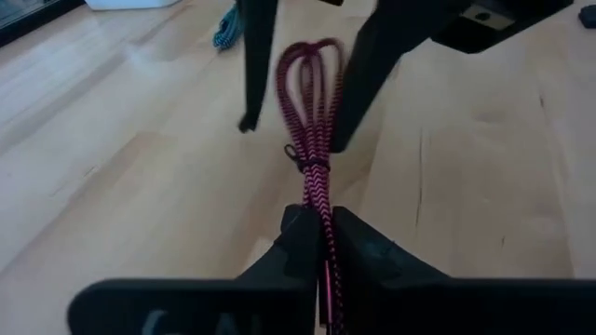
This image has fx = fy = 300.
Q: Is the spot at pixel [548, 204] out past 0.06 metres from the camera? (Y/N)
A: Y
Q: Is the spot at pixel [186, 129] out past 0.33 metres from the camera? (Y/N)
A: N
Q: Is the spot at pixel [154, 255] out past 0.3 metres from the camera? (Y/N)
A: N
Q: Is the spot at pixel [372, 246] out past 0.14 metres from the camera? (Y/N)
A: N
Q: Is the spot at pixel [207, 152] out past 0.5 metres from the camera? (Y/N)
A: N
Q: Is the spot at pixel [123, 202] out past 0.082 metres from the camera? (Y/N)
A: Y
